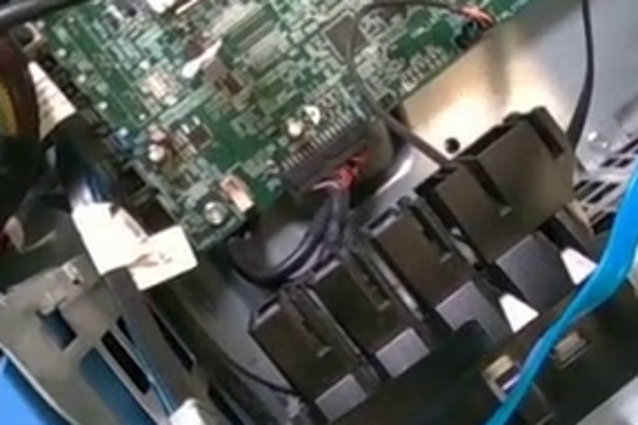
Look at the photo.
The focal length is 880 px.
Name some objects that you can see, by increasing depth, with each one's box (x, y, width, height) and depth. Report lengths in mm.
- thin black cable: [318, 187, 33, 76]; 294 mm
- thin black cable: [227, 196, 109, 93]; 295 mm

